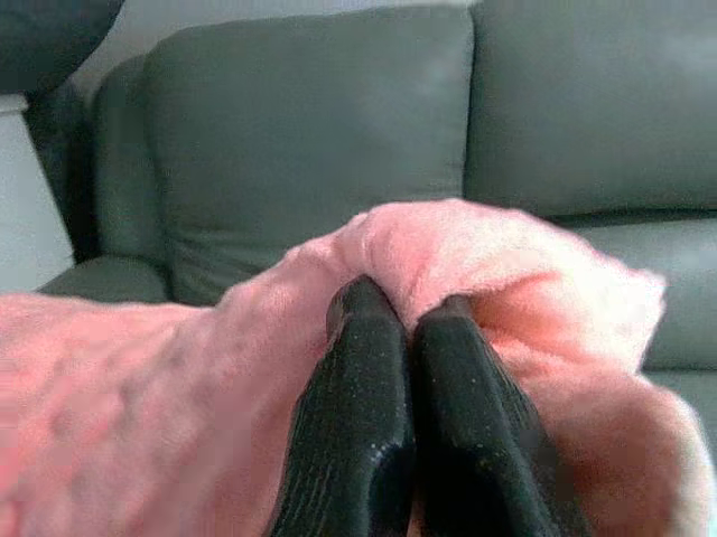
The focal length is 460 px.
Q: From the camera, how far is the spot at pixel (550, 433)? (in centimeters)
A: 7 cm.
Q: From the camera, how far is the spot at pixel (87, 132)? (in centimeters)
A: 94 cm.
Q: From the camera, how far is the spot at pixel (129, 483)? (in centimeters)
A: 11 cm.
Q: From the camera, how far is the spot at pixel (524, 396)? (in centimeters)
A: 7 cm.
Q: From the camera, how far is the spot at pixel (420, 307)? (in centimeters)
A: 8 cm.
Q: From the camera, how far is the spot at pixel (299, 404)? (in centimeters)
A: 7 cm.
